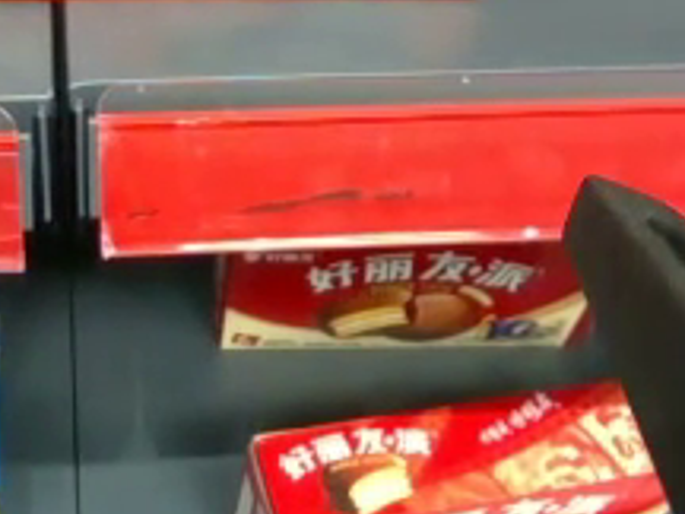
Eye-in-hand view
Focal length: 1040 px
From the viewpoint of this photo, the surface at column 179, row 299 is 28 inches away.
The camera is separated from the surface at column 80, row 420 by 26 inches.
In camera coordinates, the surface at column 141, row 55 has a depth of 11 inches.
From the viewpoint of this photo, the surface at column 68, row 502 is 24 inches away.
The surface at column 429, row 312 sits 28 inches from the camera.
The surface at column 429, row 312 and the surface at column 258, row 337 are 4 inches apart.
The straight-line distance between the surface at column 80, row 420 and the surface at column 179, row 299 is 4 inches.
